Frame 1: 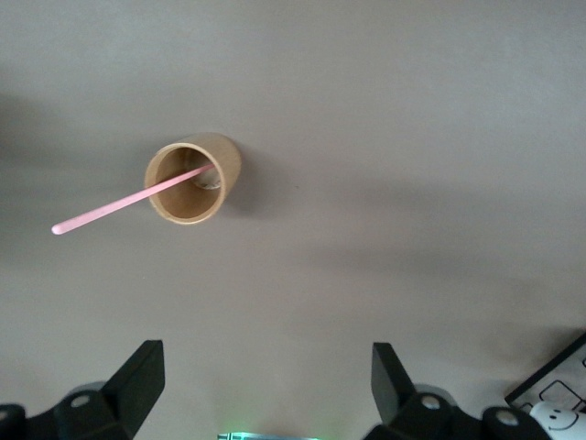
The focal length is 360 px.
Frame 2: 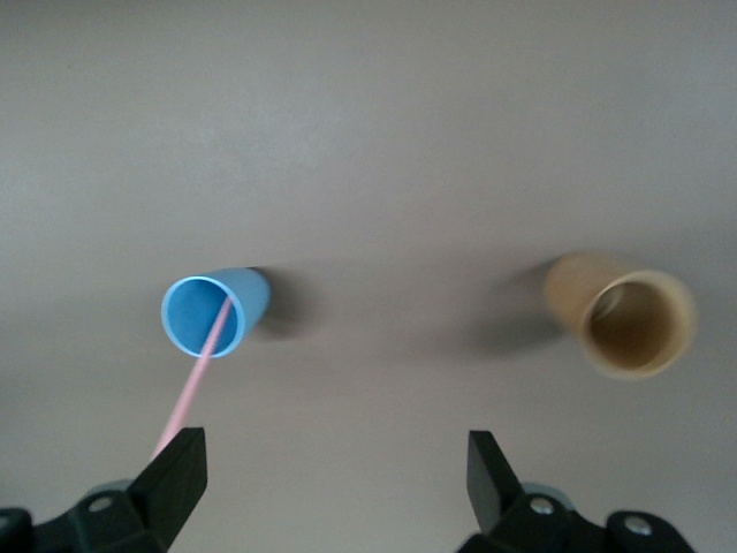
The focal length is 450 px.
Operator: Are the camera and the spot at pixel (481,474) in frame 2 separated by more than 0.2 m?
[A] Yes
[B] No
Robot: [B]
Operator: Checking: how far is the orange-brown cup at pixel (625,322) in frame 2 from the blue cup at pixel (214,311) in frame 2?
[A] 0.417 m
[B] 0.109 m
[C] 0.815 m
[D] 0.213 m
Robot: [A]
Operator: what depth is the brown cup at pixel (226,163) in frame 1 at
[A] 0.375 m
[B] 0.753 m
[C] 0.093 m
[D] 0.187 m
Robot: [A]
